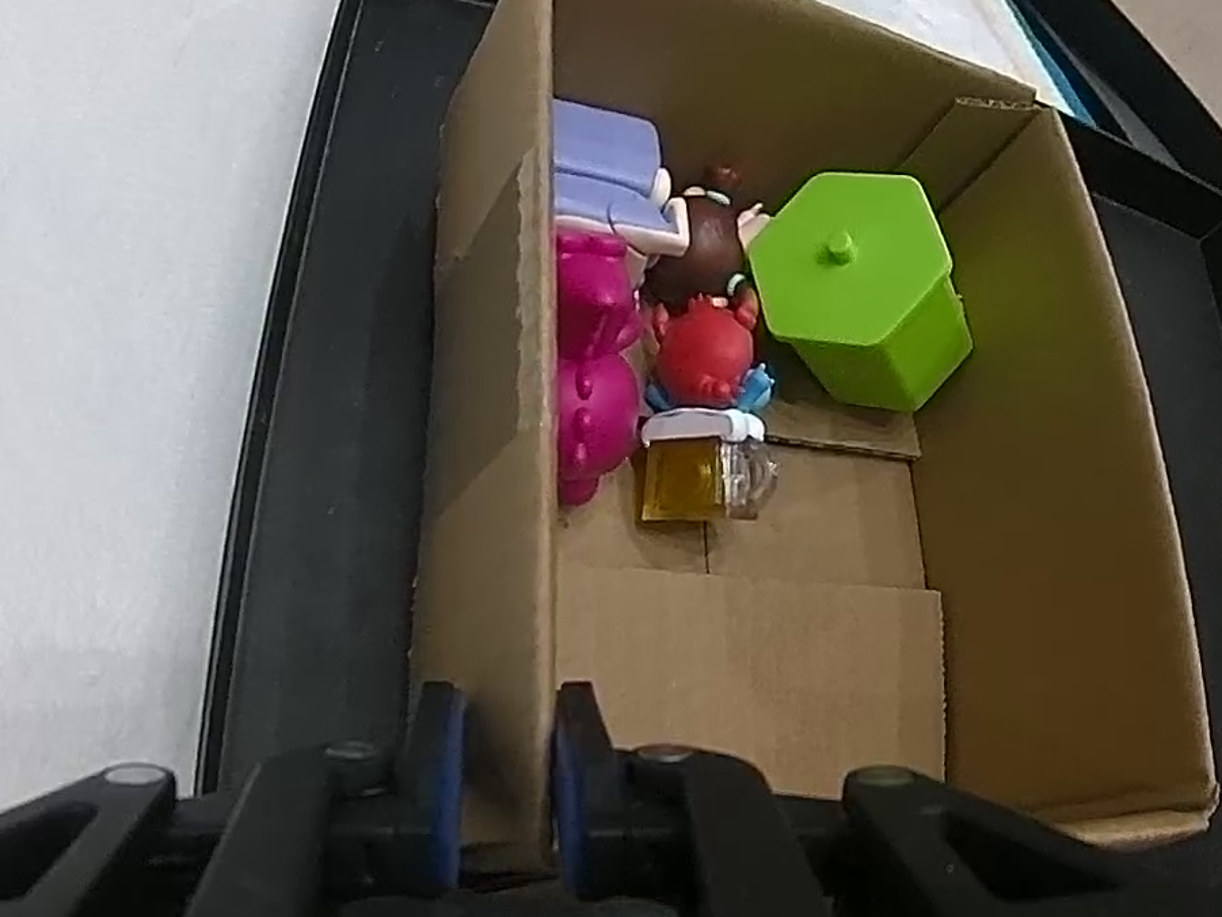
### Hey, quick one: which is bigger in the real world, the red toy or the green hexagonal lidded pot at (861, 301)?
green hexagonal lidded pot

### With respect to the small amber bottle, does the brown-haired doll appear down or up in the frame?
up

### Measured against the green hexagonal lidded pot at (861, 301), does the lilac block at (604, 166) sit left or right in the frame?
left

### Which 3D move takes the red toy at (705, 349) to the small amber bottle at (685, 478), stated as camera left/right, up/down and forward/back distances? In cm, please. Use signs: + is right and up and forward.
(-0.6, -3.4, 0.0)

